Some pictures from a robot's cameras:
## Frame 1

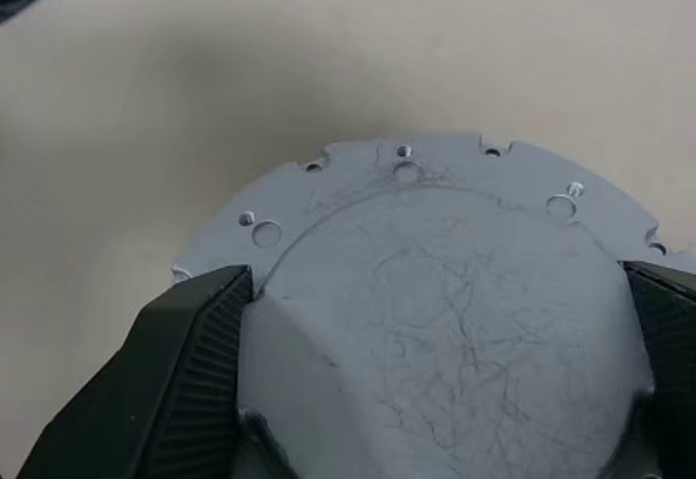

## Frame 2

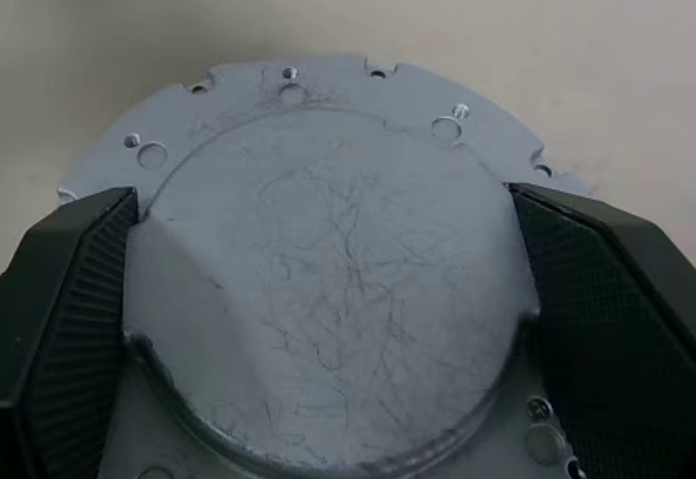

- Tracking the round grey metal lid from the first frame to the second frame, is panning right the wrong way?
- Yes.
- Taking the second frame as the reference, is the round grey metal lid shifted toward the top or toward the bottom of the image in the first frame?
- Toward the bottom.
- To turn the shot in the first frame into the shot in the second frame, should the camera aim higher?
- No.
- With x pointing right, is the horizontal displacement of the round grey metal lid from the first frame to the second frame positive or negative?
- Negative.
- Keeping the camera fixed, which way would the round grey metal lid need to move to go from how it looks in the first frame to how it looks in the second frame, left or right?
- Left.
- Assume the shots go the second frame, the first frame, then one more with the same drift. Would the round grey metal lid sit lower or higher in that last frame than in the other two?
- Lower.
